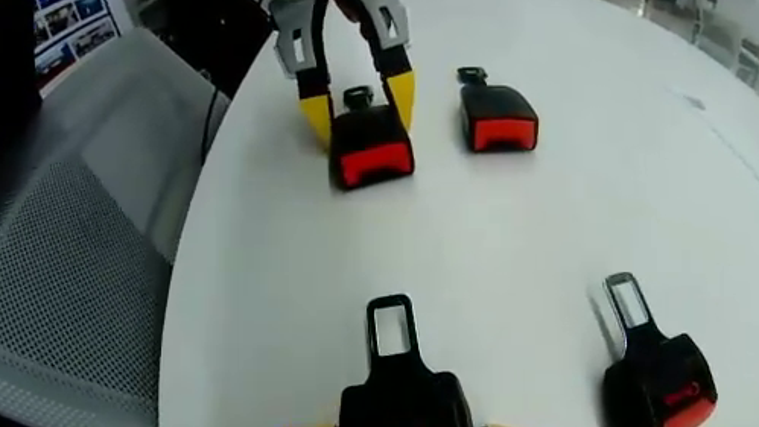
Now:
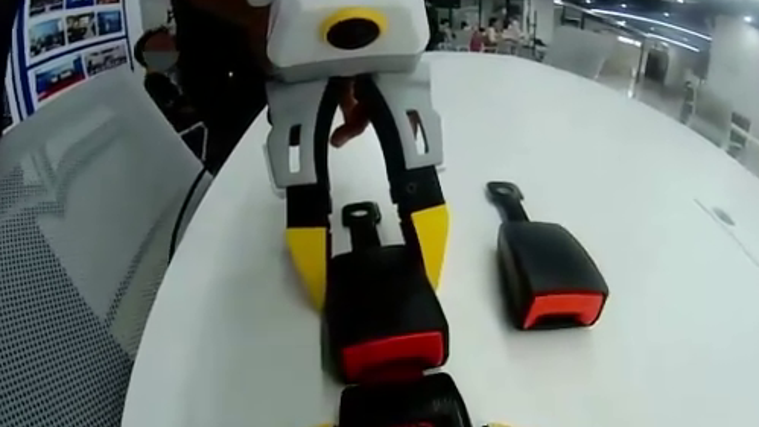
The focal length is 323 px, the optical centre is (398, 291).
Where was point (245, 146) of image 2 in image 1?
[254, 72]
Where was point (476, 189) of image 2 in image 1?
[450, 74]
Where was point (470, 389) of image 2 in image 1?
[434, 187]
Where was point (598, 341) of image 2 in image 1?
[541, 162]
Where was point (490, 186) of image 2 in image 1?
[460, 70]
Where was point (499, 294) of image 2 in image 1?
[461, 134]
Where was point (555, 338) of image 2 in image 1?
[503, 158]
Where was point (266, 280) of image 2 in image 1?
[286, 149]
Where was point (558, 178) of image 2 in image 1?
[526, 64]
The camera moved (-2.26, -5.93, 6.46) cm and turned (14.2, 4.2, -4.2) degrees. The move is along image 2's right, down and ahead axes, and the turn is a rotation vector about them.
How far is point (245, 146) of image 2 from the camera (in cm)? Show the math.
Same point in image 1: (254, 72)
Lens distortion: too large to triangulate
Depth ≈ 40.0 cm
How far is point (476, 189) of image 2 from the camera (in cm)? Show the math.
Same point in image 1: (450, 74)
Lens distortion: too large to triangulate
Depth ≈ 26.9 cm
